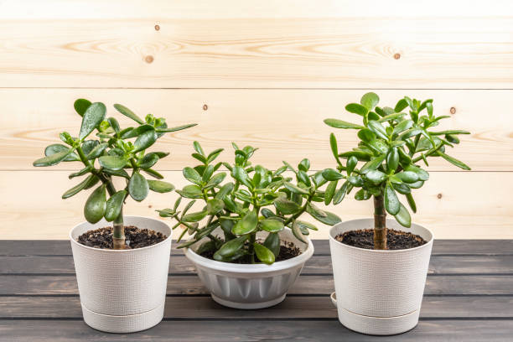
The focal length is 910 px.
Could you estimate how far the pot base @ [123, 320] is from the camera (m)? Leave out the unit.
Answer: 1.34
how far away is the pot rim @ [251, 267] from the plant stem @ [380, 223]
I need it in m. Leave out the unit.
Answer: 0.20
Tell me the distance from the viewpoint to the jade plant @ [246, 205]. I need it in m. Leave out the unit.
Answer: 1.41
Tell me the distance between the jade plant @ [246, 205] and the pot base @ [123, 320]. I need it in m. Leave out the unit.
Answer: 0.26
Let me know the depth of the pot rim @ [251, 267]. I need it in m. Leave out the unit.
Answer: 1.36
Taking depth into account, what's the distance between the surface at [58, 28] and the surface at [238, 40] (m)? Leave out the unit.
Answer: 0.36
What's the range from the camera to the plant stem @ [380, 223] (m)? Leave out the unit.
Answer: 1.36
dist the surface at [33, 101] to the surface at [104, 51] (m)? Leave out the unit.
Answer: 0.18
